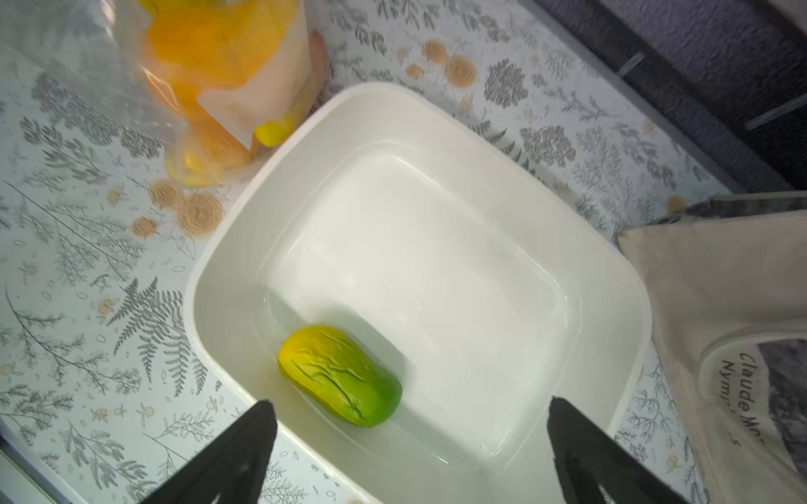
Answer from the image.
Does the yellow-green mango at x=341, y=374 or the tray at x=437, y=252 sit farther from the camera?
The tray.
